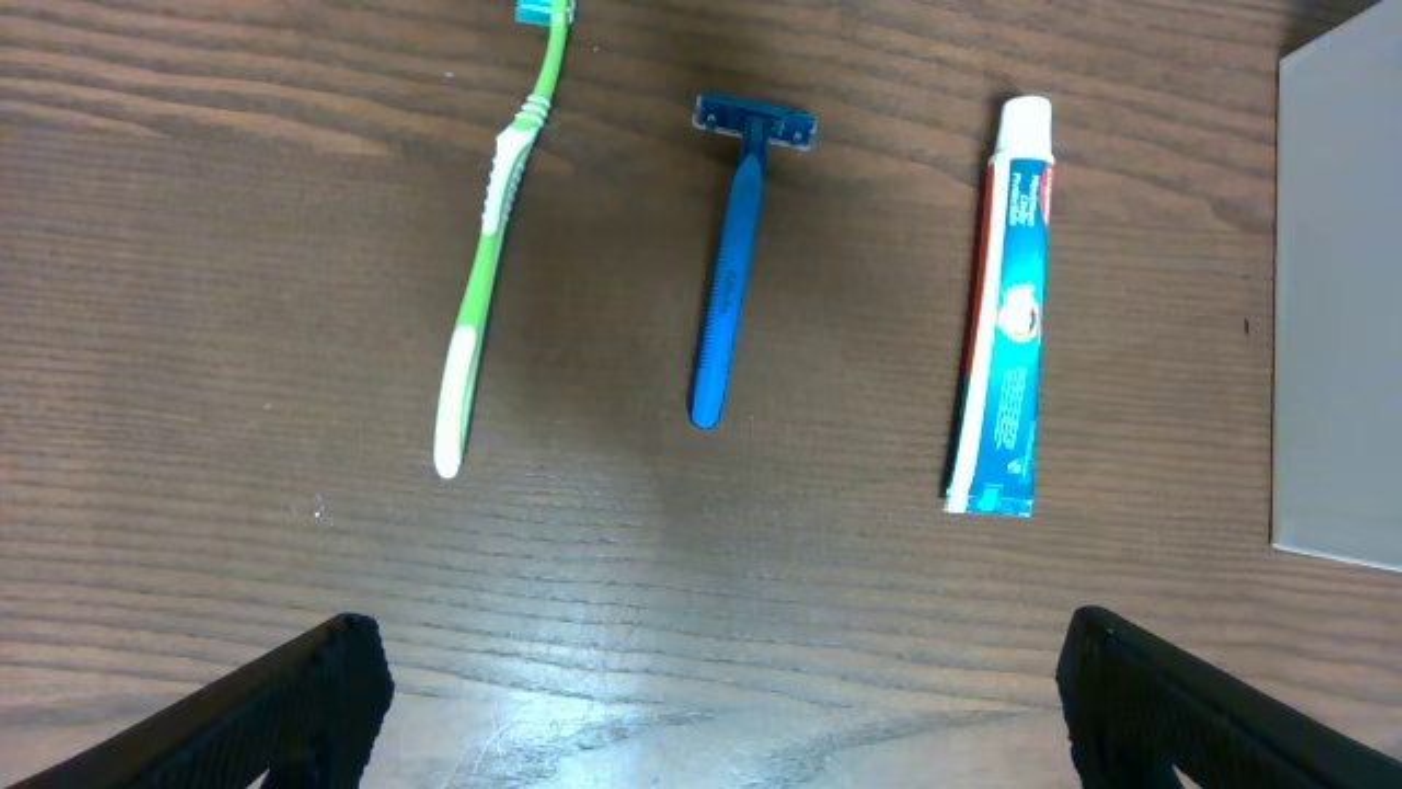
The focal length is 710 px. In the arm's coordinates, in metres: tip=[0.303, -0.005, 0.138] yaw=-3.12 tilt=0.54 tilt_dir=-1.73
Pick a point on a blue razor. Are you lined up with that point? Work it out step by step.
Blue razor: pixel (767, 123)
Going straight down, the gripper lands at: (657, 530)
Gap right in the image ≈ 0.036 m
Gap up in the image ≈ 0.138 m
Image right, in the arm's axes = (cos(yaw), sin(yaw)) = (cos(-3.12), sin(-3.12)) = (-1.000, -0.022)
Image up, in the arm's axes = (-sin(yaw), cos(yaw)) = (0.022, -1.000)
Move = gap right × image right + gap up × image up = 0.036 × (-1.000, -0.022) + 0.138 × (0.022, -1.000) = (-0.033, -0.139) m
New position = tip + move = (0.303, -0.005) + (-0.033, -0.139) = (0.270, -0.144) m
Length of the move = √((-0.033)² + (-0.139)²) = 0.143 m
Lined up (within 0.02 m)? 0.143 ≥ 0.02, so no
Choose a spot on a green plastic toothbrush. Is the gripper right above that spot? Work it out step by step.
Green plastic toothbrush: pixel (474, 307)
Going straight down, the gripper lands at: (657, 530)
Gap right in the image ≈ -0.060 m
Gap up in the image ≈ 0.072 m
Image right, in the arm's axes = (cos(yaw), sin(yaw)) = (cos(-3.12), sin(-3.12)) = (-1.000, -0.022)
Image up, in the arm's axes = (-sin(yaw), cos(yaw)) = (0.022, -1.000)
Move = gap right × image right + gap up × image up = -0.060 × (-1.000, -0.022) + 0.072 × (0.022, -1.000) = (0.062, -0.071) m
New position = tip + move = (0.303, -0.005) + (0.062, -0.071) = (0.365, -0.076) m
Length of the move = √(0.062² + (-0.071)²) = 0.094 m
Lined up (within 0.02 m)? 0.094 ≥ 0.02, so no
